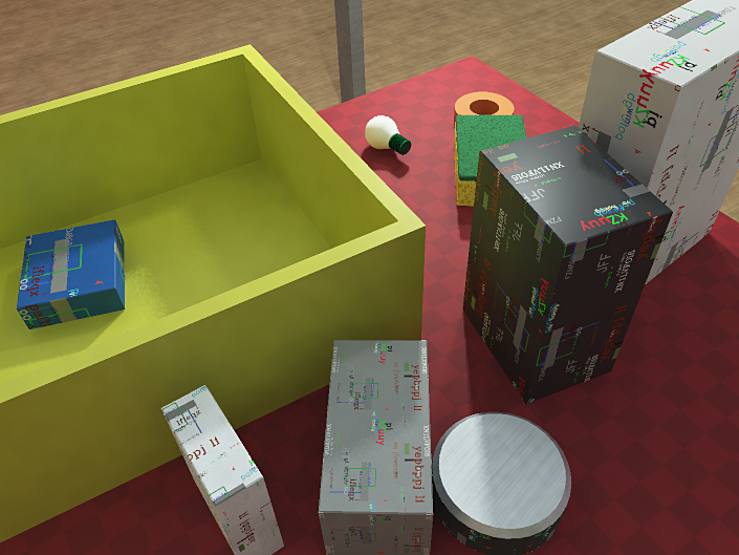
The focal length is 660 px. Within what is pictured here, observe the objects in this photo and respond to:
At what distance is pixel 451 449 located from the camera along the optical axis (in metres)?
0.419

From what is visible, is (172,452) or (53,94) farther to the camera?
(53,94)

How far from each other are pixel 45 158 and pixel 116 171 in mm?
62

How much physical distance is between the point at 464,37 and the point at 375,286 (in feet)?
6.966

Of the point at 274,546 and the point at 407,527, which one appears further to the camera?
the point at 274,546

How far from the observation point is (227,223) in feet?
2.049

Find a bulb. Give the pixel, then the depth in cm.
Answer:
(386, 135), 67.9 cm

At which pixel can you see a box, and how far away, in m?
[689, 102], 0.404 m

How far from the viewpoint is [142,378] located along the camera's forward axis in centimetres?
39.4

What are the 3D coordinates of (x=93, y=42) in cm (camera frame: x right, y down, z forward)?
(-100.8, -85.8, 242.8)

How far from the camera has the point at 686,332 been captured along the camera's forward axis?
0.522 metres

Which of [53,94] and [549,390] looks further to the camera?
[53,94]

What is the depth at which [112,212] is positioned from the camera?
2.105 ft

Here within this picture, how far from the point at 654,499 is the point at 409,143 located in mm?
400

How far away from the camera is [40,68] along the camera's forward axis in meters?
2.303

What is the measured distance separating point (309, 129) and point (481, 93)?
286mm

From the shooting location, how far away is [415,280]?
47.2cm

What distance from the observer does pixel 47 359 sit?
20.44 inches

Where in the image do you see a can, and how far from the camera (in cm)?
(500, 484), 40.1 cm

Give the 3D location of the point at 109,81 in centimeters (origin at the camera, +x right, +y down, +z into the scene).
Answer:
(-87.2, -65.8, 222.8)
